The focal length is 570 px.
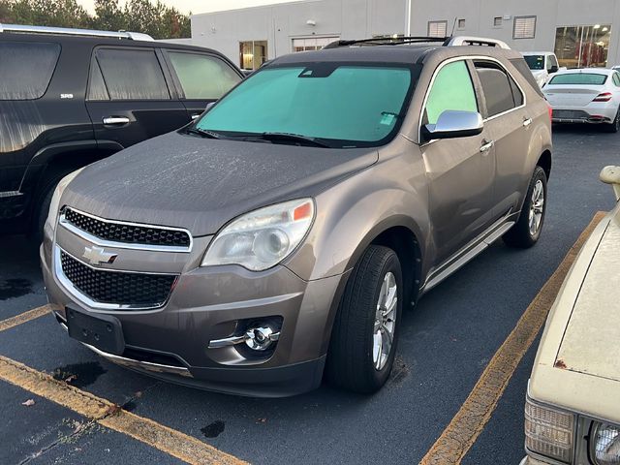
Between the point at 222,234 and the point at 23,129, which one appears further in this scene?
the point at 23,129

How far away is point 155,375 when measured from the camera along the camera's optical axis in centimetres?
267

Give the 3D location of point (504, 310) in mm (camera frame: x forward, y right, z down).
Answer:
(4023, 1373, 551)

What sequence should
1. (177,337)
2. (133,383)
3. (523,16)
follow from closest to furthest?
(177,337) → (133,383) → (523,16)

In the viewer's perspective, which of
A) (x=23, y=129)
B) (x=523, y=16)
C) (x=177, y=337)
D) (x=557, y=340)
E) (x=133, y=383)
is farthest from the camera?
(x=523, y=16)

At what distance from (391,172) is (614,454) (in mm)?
1776

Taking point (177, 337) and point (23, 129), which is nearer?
point (177, 337)

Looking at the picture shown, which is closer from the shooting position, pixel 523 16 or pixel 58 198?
pixel 58 198

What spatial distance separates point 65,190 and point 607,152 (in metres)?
10.8

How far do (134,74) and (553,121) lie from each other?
1109 cm

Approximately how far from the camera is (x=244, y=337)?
2.46 m

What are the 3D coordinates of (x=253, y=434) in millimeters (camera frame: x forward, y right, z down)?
(2697, -269, 957)

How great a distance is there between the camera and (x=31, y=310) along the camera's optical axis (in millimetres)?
4070

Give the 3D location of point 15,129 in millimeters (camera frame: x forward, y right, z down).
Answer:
(4285, -2221, -777)

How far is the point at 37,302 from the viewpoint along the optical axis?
13.8 feet

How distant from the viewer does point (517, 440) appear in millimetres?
2629

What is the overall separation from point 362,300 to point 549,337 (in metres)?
1.05

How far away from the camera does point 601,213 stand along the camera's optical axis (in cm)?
648

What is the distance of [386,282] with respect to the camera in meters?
2.97

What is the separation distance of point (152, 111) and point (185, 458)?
3669 millimetres

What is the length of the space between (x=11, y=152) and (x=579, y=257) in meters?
3.93

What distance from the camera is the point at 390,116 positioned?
3340 millimetres

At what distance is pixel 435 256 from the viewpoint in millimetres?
3471
